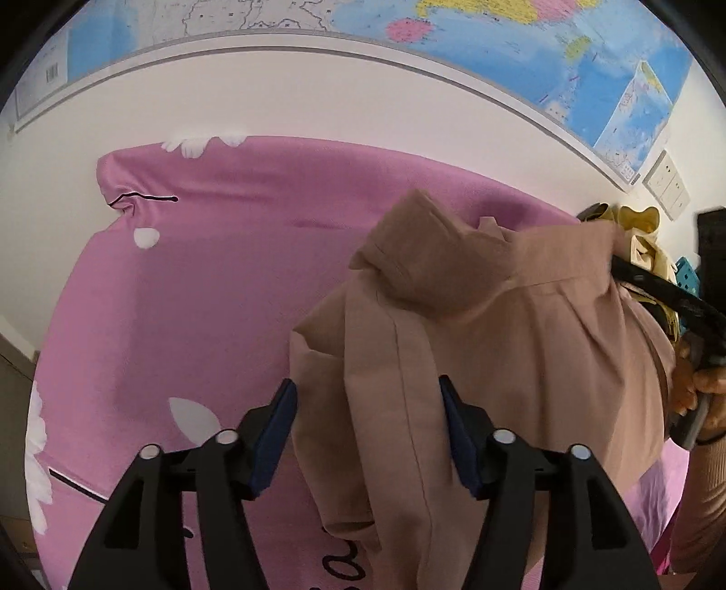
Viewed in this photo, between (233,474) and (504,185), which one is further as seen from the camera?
(504,185)

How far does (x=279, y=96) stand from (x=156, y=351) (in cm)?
22.7

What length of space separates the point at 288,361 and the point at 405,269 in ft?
0.285

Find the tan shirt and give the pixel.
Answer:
(522,345)

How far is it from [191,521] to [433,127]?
14.05 inches

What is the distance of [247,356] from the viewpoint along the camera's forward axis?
155mm

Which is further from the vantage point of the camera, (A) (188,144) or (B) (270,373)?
(A) (188,144)

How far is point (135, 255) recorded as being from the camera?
168 millimetres

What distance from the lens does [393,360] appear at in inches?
4.25

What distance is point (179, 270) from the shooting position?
17.3cm

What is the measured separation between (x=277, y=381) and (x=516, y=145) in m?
0.327

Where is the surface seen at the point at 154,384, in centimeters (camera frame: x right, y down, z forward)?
(-12.4, 4.2, 12.9)

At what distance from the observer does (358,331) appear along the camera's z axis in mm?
116

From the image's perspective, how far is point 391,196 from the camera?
0.906ft

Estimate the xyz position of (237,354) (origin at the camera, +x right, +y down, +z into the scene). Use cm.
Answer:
(-7.6, 2.4, 15.5)

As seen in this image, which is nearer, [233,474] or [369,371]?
[233,474]

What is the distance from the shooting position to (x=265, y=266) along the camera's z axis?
19.5cm

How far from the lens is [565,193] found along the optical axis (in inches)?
11.56
